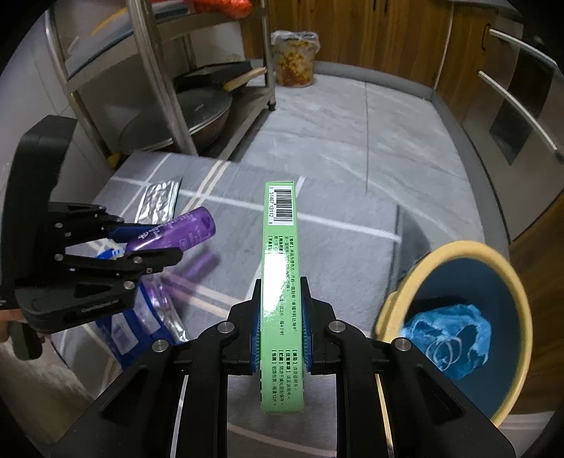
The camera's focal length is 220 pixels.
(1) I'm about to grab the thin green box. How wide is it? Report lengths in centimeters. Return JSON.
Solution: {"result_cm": 1.8}
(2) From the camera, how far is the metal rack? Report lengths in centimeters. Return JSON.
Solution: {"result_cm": 67.0}
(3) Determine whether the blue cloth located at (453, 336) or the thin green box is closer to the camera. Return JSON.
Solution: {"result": "thin green box"}
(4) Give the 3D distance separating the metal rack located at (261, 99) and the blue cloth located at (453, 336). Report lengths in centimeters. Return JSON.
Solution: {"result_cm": 84.9}
